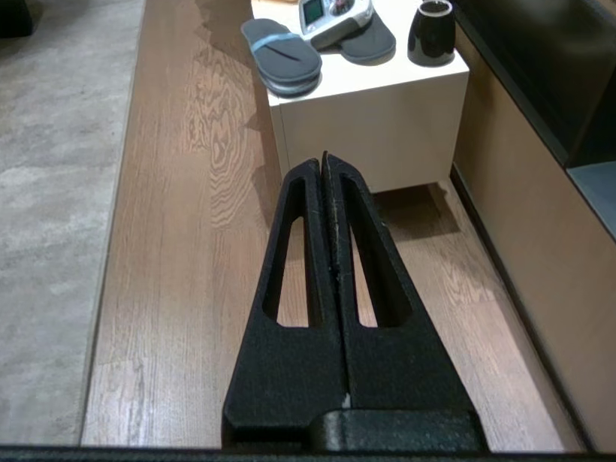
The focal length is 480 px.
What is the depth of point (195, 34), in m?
1.918
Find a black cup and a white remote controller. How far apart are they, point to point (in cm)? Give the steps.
Black cup: pixel (433, 25), depth ~ 89.9 cm
White remote controller: pixel (336, 8), depth ~ 98.8 cm
Offset in the image plane ~ 18.2 cm
Depth offset = 98.8 - 89.9 = 8.9 cm
Total distance = sqrt(offset in the image plane**2 + depth offset**2) = sqrt(18.2**2 + 8.9**2) = 20.3 cm
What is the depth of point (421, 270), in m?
1.082
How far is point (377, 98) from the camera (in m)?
0.931
